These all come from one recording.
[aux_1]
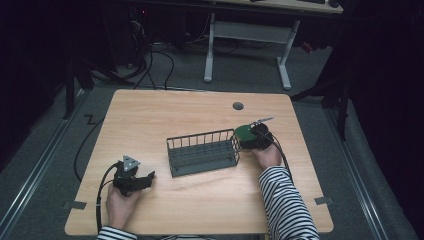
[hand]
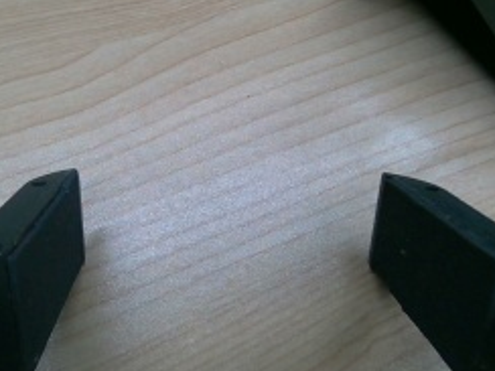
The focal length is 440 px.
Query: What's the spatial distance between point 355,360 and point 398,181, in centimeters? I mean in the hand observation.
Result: 4.1
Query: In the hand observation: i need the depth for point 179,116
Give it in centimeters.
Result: 12.5
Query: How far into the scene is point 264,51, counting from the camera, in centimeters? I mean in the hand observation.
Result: 14.0
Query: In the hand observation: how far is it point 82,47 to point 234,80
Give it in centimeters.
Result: 4.9
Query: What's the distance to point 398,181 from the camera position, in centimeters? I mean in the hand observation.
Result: 9.1
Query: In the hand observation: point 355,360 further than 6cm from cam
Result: yes
